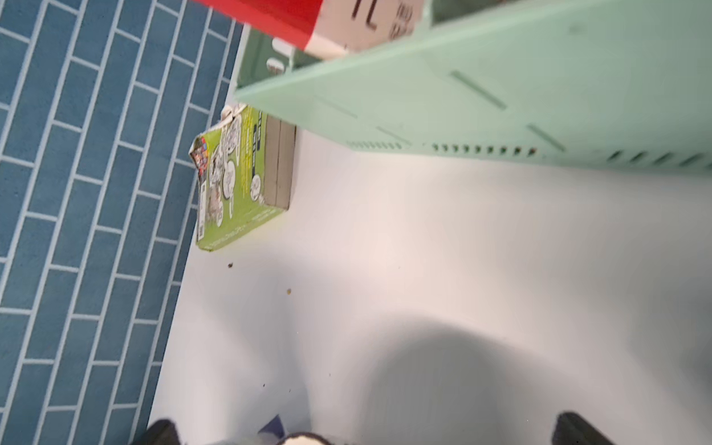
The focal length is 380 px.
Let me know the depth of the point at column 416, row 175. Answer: 0.213 m
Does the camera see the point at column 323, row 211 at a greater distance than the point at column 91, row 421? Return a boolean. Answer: False
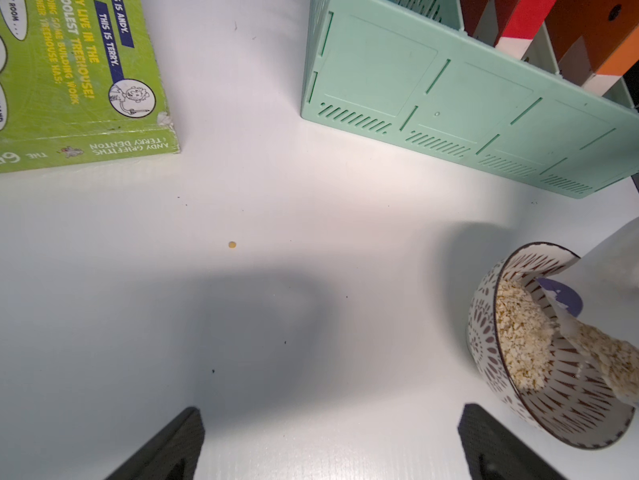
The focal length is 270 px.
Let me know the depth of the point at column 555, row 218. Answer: 0.269 m
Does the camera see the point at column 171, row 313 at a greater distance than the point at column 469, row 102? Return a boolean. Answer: False
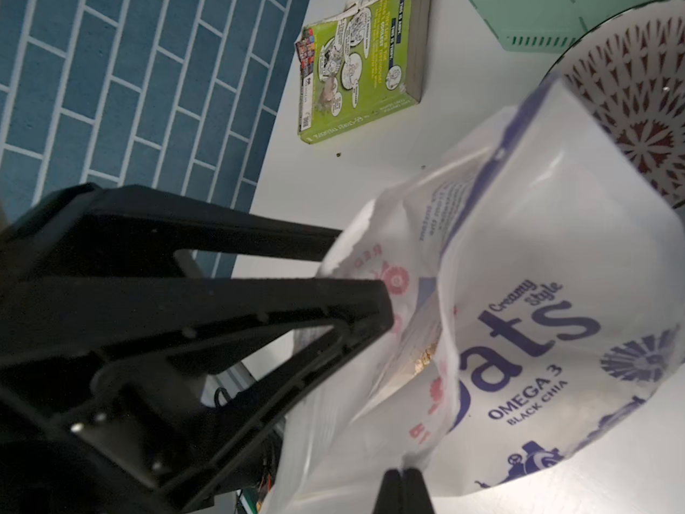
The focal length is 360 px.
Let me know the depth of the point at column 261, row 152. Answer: 0.722 m
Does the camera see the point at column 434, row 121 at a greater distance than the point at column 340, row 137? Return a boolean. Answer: False
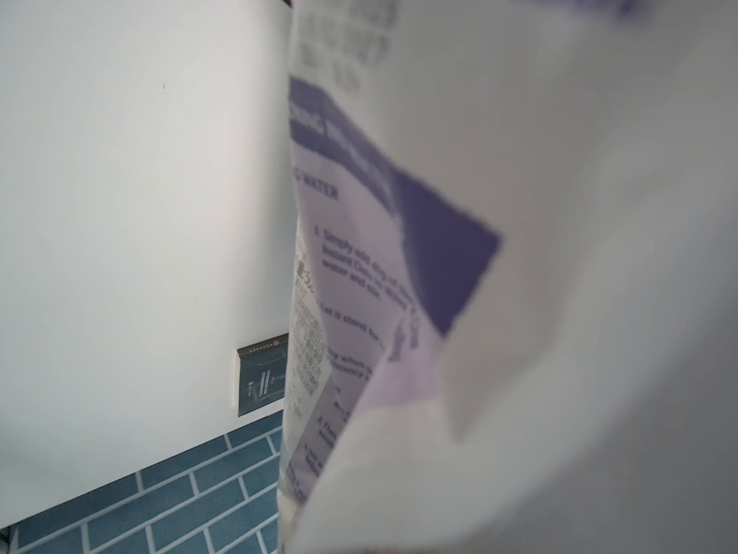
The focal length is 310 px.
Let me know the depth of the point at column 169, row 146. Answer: 0.185 m
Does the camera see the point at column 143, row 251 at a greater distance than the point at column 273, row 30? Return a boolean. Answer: True
